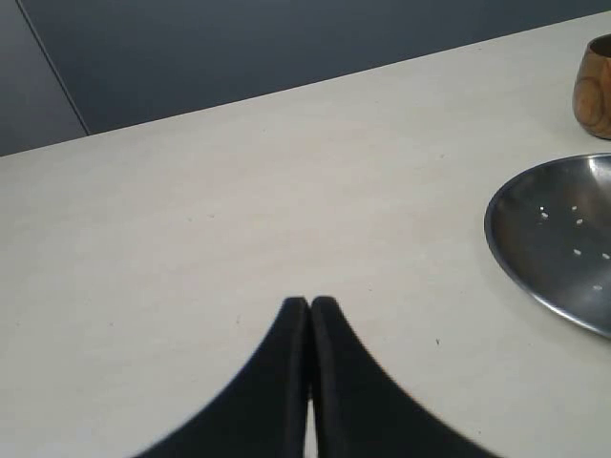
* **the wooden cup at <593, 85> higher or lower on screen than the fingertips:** higher
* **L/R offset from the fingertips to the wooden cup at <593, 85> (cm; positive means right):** 24.3
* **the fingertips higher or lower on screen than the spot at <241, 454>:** higher
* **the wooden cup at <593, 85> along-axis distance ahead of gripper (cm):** 31.2
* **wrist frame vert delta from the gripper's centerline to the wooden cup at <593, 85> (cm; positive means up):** 2.8
